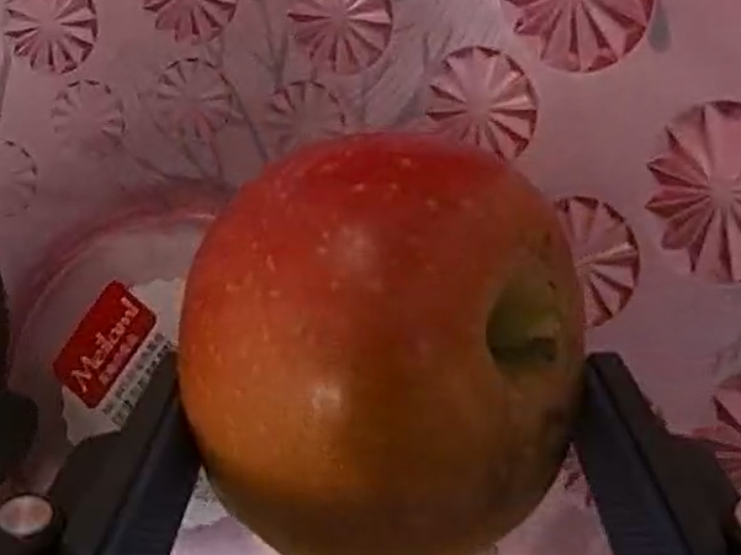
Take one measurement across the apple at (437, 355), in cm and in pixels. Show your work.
Real span ≈ 5.4 cm
Edge pixels: (180, 355), (582, 355)
Span in the image = 582 - 180 = 402 px
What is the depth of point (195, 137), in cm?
16.2
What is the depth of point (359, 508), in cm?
8.4
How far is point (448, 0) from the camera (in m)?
0.139
